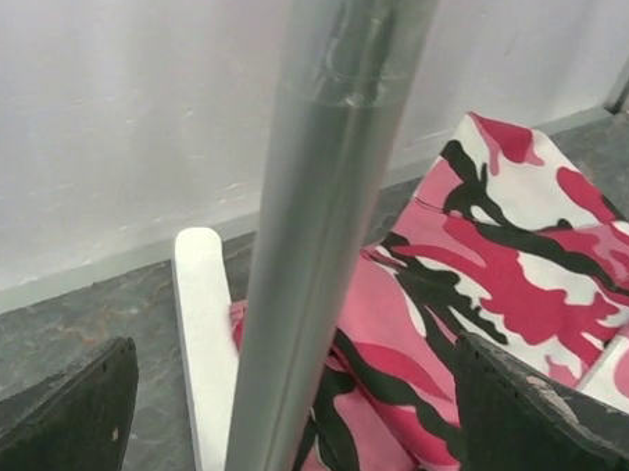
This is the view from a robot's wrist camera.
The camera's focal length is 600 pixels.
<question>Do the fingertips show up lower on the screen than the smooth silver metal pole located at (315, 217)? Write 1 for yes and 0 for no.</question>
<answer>1</answer>
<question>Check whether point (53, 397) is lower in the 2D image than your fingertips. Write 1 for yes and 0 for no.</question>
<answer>1</answer>
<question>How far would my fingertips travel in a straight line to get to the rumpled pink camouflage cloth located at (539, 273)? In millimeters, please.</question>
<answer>267 mm</answer>
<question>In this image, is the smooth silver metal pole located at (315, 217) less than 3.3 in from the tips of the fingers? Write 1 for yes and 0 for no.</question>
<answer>1</answer>
